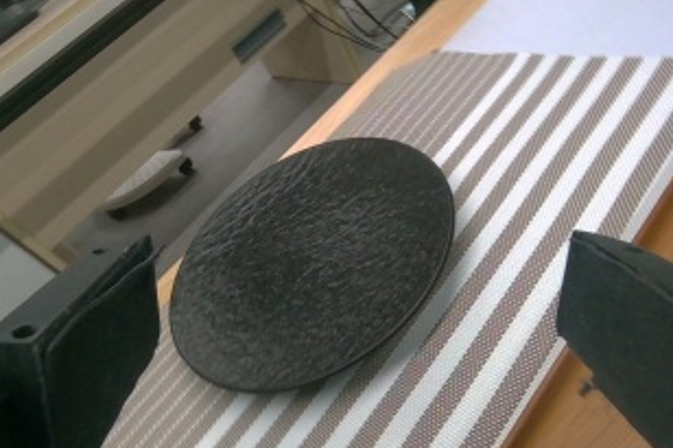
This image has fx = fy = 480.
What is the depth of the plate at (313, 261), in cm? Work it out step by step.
Actual size ~ 20.0 cm
Opposite edges: (181, 357), (439, 173)
Size in pixels = sqrt((439 - 181)**2 + (357 - 173)**2) = 317 px
Depth = focal length * actual size / size in pixels = 480 * 20.0 / 317 = 30.3 cm
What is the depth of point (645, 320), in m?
0.072
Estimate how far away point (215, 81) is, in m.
1.427
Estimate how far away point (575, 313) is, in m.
0.091
